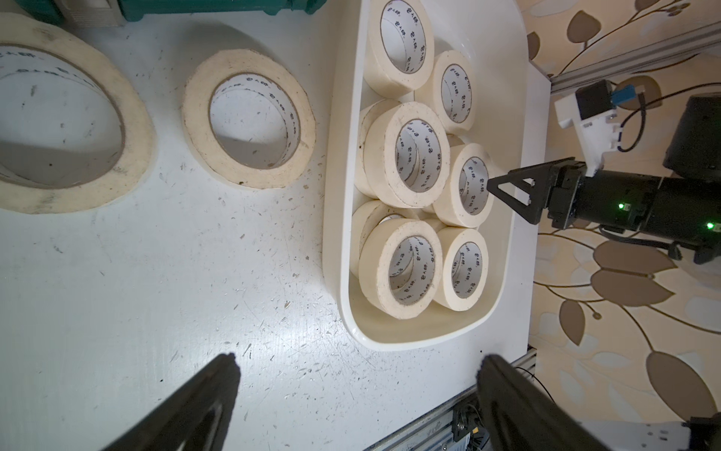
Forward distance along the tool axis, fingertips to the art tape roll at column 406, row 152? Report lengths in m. Approximately 0.298 meters.
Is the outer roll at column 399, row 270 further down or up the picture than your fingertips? Up.
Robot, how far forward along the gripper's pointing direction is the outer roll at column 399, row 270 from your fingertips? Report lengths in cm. Approximately 22.4 centimeters.
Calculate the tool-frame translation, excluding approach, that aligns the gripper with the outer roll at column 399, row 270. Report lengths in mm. Right: 56 millimeters / down: 124 millimeters.
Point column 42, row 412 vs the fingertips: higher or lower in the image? Lower.
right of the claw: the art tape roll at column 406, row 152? Yes.
